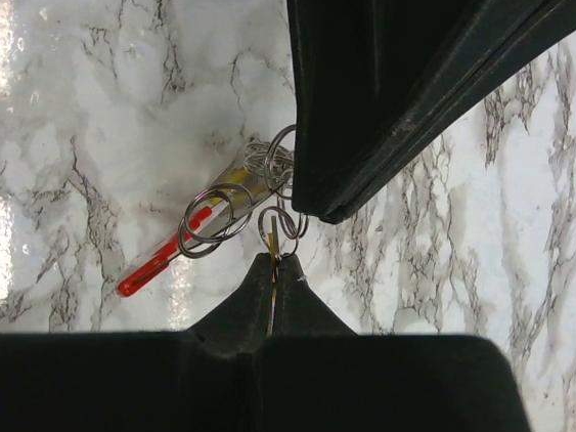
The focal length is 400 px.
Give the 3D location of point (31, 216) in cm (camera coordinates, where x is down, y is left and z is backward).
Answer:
(0.0, 14.3, -22.4)

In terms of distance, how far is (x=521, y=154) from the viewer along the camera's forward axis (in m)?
0.357

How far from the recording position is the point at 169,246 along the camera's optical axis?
25.3cm

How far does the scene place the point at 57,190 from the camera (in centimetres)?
22.7

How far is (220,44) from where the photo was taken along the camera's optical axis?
0.247 meters

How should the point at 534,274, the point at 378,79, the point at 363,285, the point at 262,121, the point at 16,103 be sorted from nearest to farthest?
the point at 378,79 → the point at 16,103 → the point at 262,121 → the point at 363,285 → the point at 534,274

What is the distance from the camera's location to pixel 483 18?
0.073 metres

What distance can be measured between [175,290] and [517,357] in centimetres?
34.7

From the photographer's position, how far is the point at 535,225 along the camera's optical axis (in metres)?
0.379

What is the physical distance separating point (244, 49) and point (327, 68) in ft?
0.558

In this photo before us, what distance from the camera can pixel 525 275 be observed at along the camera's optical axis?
1.261ft

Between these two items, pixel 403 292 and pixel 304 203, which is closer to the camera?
pixel 304 203

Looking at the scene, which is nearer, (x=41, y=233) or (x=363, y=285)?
(x=41, y=233)

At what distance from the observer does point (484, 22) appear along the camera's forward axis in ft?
0.243

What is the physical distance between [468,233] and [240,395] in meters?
0.338

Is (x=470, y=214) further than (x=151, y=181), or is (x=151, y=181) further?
(x=470, y=214)

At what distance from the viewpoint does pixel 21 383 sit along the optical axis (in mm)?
32

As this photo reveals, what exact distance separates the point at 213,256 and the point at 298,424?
0.793ft

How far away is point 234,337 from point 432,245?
0.947ft

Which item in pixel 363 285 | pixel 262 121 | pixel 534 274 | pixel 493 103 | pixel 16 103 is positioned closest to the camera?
pixel 16 103

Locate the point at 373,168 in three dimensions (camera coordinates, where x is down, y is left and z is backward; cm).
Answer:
(-1.2, -2.1, -9.9)

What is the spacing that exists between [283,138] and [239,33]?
7.1cm

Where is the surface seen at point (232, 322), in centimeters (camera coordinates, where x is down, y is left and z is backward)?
(2.3, 1.2, -8.6)
